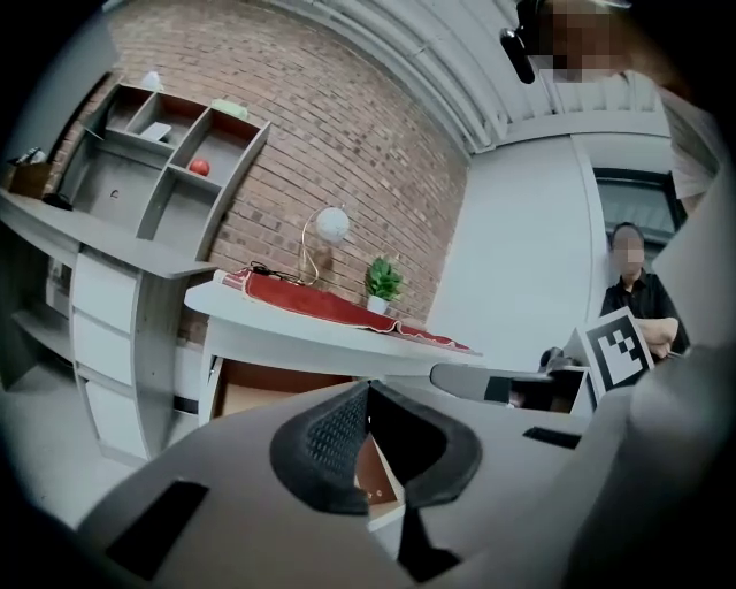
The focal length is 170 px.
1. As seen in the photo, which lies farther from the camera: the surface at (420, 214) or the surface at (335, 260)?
the surface at (420, 214)
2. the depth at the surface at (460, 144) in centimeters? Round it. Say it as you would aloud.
one hundred thirty-two centimetres
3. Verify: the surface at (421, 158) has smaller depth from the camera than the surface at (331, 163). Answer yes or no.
no
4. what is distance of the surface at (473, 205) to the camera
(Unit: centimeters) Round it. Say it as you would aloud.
one hundred thirty-two centimetres
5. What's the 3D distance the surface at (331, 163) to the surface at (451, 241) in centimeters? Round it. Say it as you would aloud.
one hundred thirteen centimetres
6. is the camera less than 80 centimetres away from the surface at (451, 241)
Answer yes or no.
no
